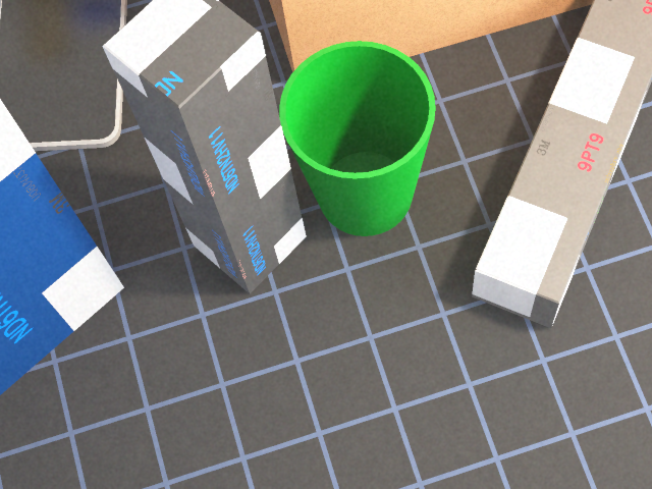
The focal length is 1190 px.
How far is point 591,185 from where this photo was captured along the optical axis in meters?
0.616

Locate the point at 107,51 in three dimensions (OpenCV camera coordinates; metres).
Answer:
(-0.086, -0.076, 0.472)

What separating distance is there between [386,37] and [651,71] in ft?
0.485

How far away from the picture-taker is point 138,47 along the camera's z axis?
469 millimetres

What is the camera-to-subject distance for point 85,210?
2.219ft

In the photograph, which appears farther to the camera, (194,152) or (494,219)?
(494,219)

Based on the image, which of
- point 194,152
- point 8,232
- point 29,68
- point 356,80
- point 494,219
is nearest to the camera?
point 194,152

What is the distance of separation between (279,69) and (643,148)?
215mm

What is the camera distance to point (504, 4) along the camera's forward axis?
678 mm

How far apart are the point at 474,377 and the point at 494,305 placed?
0.041 meters

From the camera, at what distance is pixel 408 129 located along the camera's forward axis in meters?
0.630

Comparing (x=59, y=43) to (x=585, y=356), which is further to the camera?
(x=59, y=43)

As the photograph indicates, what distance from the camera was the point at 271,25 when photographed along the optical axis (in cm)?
71.5

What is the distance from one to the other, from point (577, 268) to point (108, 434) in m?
0.265

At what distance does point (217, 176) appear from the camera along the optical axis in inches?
20.58

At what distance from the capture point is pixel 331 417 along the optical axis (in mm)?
621

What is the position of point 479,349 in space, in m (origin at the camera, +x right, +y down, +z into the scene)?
(0.081, 0.056, 0.629)
